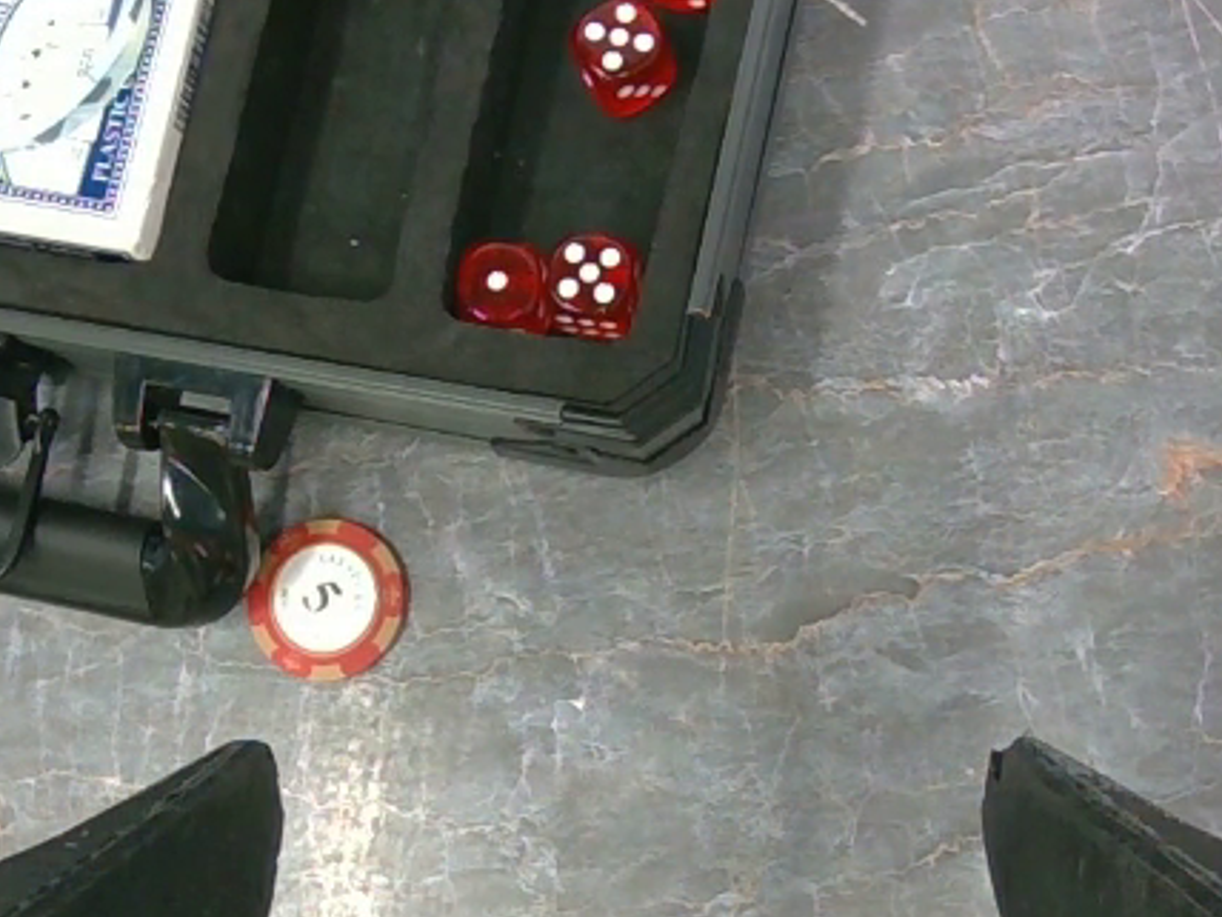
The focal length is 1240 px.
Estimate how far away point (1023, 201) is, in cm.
29.3
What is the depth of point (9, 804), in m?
0.308
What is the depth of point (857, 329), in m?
0.295
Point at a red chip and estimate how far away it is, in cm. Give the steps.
Position in the image: (324, 598)
Endpoints: (246, 601), (406, 601)
Size in the image = 406 − 246 = 160 px
Real size ≈ 4.0 cm
Distance = focal length × real size / size in the image = 1240 × 4.0 / 160 = 31.0 cm
